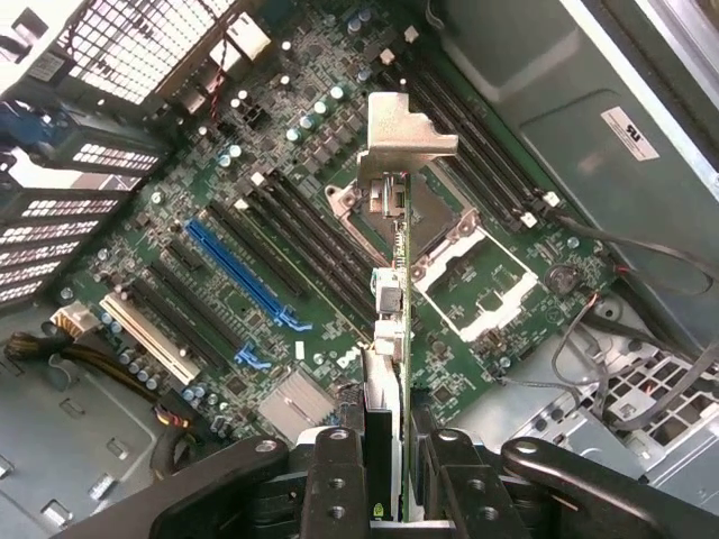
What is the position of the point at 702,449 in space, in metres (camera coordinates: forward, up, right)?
(0.264, -0.105, 0.208)

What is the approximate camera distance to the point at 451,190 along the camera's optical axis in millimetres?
312

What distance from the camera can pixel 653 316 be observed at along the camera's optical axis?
1.130 feet

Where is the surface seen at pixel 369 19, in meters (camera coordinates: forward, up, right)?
(0.291, 0.170, 0.007)

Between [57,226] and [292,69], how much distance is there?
179 mm

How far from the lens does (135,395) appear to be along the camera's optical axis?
12.97 inches

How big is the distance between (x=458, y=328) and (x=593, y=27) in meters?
0.216

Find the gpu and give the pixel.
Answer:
[396,337]

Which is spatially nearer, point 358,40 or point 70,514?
point 70,514

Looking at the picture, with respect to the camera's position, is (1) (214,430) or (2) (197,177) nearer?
(2) (197,177)

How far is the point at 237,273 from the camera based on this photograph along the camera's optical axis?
1.031 ft

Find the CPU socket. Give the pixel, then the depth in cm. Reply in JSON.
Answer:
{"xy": [466, 264], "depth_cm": 32.3}

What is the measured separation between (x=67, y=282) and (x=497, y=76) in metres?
0.331

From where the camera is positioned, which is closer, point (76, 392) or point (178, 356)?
point (76, 392)

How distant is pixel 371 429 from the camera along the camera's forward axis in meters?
0.130

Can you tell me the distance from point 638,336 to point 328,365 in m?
0.243

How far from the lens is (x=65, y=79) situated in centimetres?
20.1

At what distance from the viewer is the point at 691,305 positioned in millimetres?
283

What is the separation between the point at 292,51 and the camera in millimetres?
297
